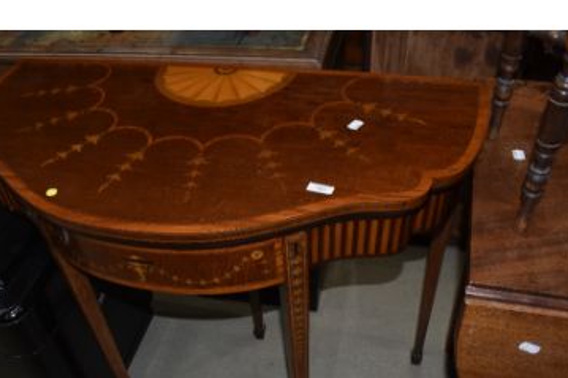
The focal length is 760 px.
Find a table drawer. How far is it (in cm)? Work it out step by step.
Location: (176, 264)
Endpoints: (54, 242), (284, 272)
Size in the image = sqrt((284 - 54)**2 + (272 - 242)**2) = 232 px
Actual size ~ 40.5 cm
Distance = focal length * actual size / size in the image = 760 * 40.5 / 232 = 132.7 cm
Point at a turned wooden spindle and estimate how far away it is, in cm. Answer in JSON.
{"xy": [554, 124], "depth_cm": 115.6}
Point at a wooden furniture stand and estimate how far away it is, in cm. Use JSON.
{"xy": [223, 174], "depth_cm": 132.9}
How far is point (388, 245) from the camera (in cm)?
134.8
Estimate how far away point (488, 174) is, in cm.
140.4
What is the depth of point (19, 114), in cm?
153.9
